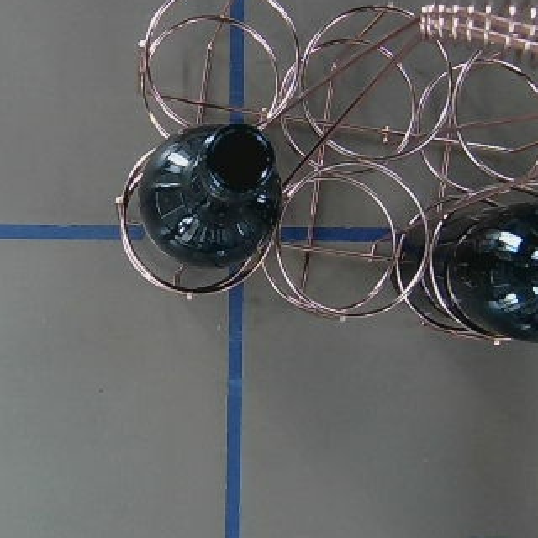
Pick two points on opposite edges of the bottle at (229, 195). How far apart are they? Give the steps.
Actual span ≈ 6.8 cm
Edges: (140, 195), (281, 195)
Span in the image = 281 − 140 = 141 px
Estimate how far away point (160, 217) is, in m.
0.374
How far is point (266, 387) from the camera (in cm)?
53.7
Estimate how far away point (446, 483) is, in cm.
54.1
